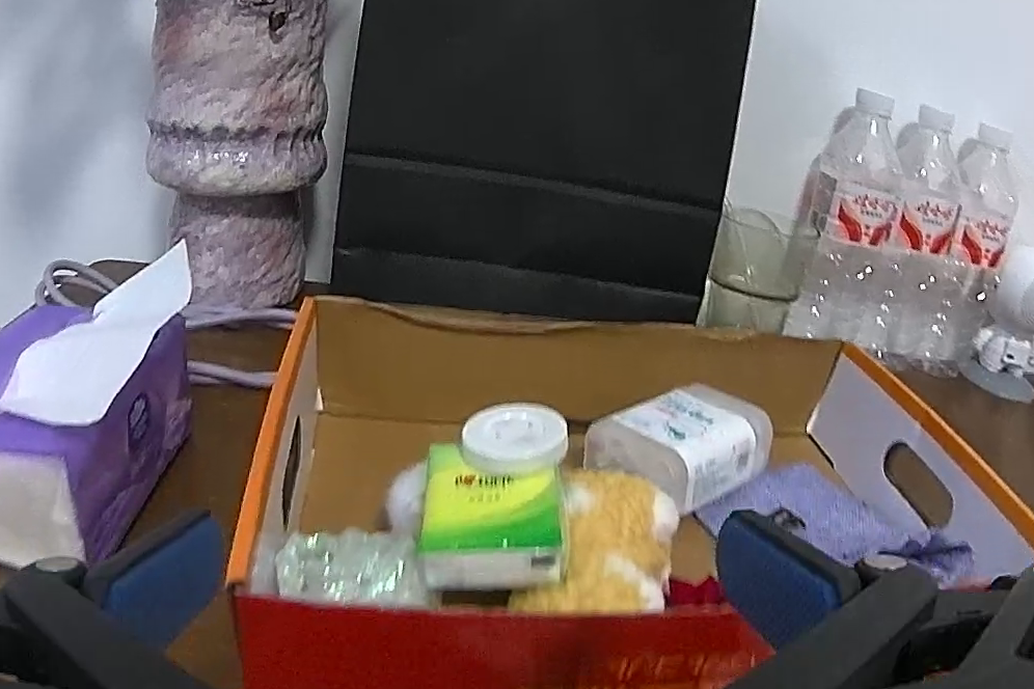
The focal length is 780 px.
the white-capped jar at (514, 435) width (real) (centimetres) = 4.0
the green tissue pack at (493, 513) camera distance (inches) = 10.3
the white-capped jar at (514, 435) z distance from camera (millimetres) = 291
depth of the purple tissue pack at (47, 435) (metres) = 0.259
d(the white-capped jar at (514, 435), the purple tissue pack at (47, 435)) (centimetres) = 17.8
